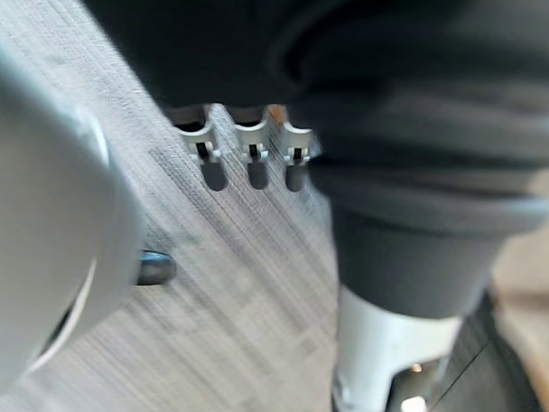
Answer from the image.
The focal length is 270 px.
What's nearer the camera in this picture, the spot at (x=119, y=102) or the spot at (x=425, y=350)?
The spot at (x=425, y=350), by the look of it.
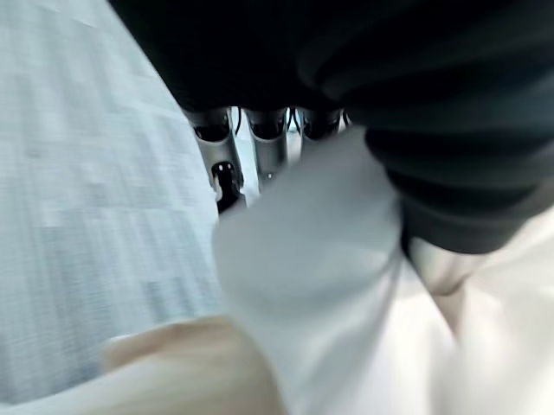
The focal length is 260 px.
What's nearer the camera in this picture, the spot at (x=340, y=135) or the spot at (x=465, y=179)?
The spot at (x=465, y=179), by the look of it.
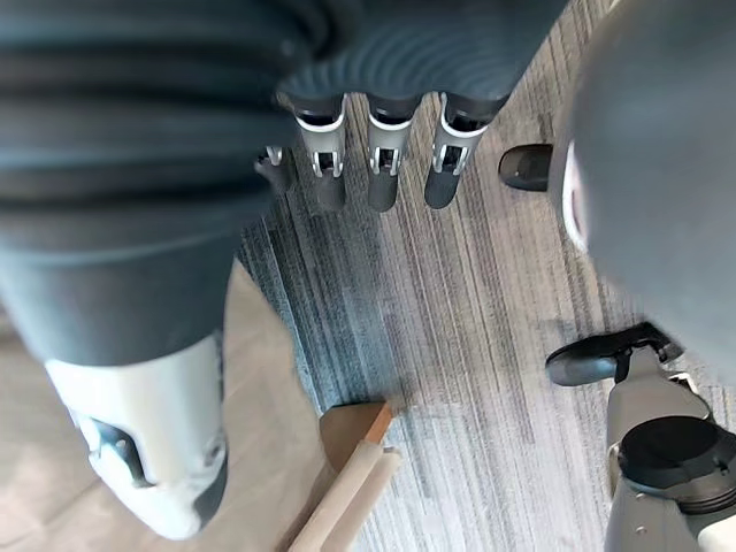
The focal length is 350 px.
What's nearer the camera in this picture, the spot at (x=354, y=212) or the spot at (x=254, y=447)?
The spot at (x=254, y=447), by the look of it.
